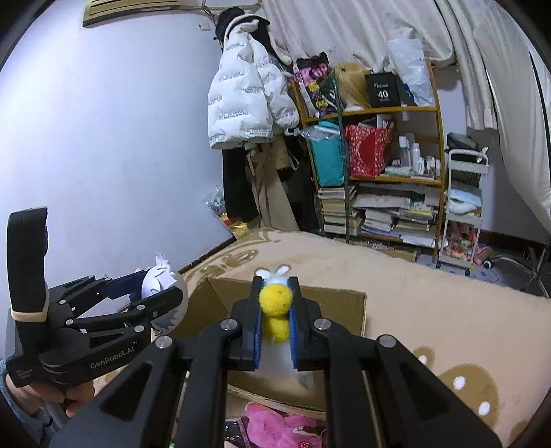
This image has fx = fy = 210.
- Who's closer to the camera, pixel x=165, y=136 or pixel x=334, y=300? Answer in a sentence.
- Of pixel x=165, y=136 and pixel x=334, y=300, the shallower in depth is pixel x=334, y=300.
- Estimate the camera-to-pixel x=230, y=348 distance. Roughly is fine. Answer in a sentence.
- Along the camera's viewing axis, pixel x=230, y=348 is 7 centimetres out.
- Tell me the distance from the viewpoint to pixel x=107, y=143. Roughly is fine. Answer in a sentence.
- The camera sees pixel x=107, y=143 at a depth of 85 centimetres.
